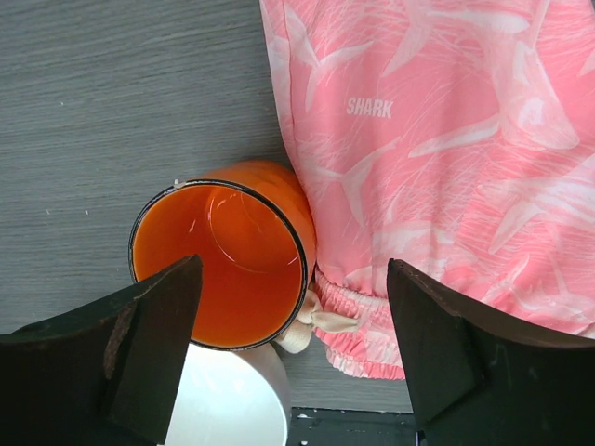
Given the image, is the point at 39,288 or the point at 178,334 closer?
the point at 178,334

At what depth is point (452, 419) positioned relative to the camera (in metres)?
0.086

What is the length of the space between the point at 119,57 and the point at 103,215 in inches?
4.43

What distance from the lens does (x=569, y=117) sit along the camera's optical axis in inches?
6.86

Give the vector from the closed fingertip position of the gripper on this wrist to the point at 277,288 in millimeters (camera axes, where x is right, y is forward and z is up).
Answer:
(-10, 67, -21)

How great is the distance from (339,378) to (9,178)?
0.296 m

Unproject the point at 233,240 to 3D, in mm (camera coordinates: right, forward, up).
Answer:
(-43, 243, -12)

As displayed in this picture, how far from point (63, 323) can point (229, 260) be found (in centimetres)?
16.8

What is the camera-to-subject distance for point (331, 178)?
187 millimetres

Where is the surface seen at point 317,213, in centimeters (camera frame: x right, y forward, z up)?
(1.0, 19.3, 0.5)

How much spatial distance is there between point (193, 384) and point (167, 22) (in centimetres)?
22.6

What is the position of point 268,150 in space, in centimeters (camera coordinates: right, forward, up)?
(-2.0, 23.5, 4.6)

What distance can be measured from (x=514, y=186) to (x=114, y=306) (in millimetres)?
187

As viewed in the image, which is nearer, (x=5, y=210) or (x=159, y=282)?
(x=159, y=282)

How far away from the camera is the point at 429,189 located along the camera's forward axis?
18.8 cm

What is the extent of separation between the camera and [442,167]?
0.182 meters

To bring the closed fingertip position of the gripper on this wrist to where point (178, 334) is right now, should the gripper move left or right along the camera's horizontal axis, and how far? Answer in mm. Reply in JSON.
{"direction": "left", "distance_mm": 38}

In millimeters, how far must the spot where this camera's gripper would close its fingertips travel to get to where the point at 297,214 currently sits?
35

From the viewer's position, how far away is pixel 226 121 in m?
0.234

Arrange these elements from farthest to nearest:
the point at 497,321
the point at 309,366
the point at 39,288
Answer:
the point at 39,288
the point at 309,366
the point at 497,321

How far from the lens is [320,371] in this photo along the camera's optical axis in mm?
280

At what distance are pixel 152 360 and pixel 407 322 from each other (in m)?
0.079

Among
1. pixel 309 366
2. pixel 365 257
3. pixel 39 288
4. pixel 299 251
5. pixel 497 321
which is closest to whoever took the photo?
pixel 497 321

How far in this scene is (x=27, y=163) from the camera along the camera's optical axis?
269mm

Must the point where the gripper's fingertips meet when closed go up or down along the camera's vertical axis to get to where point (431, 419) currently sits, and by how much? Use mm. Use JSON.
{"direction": "down", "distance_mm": 36}

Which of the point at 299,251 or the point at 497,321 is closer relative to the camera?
the point at 497,321

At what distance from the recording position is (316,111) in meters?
0.180
